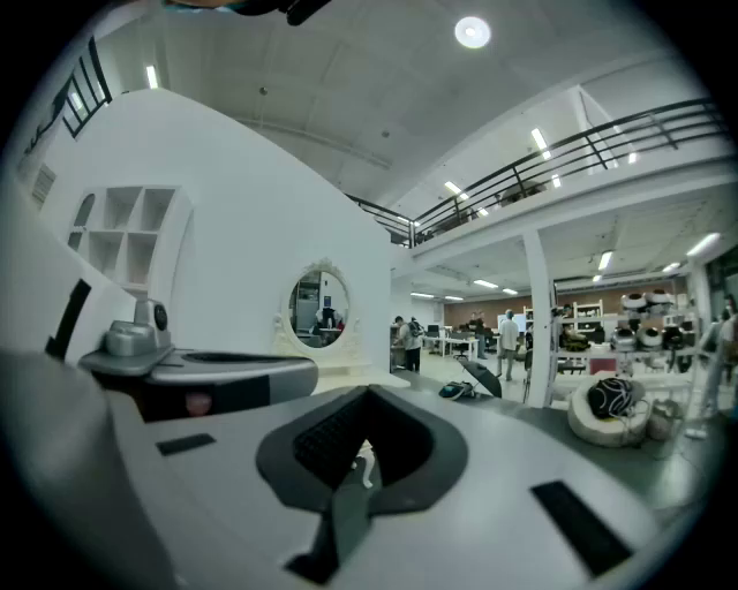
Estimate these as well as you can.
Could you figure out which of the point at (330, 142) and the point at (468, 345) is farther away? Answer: point at (468, 345)
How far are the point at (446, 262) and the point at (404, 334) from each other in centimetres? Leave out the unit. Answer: 201
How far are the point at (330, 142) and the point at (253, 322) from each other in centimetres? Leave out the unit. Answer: 467
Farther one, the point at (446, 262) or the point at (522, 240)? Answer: point at (446, 262)
